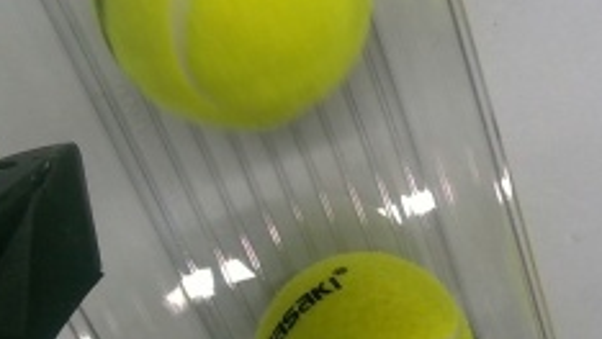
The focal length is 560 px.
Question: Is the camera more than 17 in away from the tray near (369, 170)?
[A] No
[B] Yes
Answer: A

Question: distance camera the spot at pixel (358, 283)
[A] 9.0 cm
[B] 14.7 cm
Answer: B

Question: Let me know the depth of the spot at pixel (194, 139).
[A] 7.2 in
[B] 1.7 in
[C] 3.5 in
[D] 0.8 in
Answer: A

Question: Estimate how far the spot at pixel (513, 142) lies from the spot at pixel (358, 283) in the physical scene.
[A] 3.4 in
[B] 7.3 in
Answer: A

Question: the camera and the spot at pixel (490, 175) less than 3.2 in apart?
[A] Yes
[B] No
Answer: B

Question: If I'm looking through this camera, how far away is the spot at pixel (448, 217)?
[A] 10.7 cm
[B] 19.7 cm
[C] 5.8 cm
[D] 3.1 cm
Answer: B

